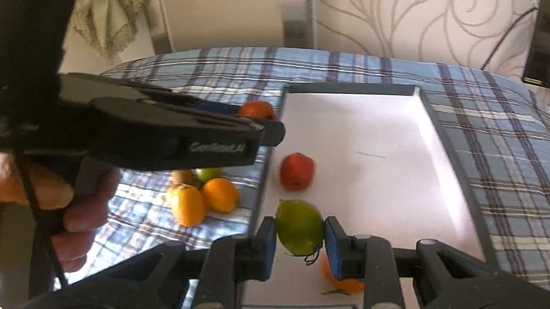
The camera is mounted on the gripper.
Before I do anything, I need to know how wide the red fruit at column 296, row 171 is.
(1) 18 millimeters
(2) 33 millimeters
(2)
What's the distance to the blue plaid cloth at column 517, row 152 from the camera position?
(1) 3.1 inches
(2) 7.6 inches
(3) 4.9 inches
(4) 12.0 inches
(4)
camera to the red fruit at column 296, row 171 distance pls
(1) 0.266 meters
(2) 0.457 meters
(1)
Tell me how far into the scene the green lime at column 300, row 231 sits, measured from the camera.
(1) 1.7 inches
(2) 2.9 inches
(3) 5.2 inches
(3)
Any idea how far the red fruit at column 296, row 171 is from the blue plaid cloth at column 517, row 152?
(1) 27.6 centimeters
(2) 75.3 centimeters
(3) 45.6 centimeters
(1)
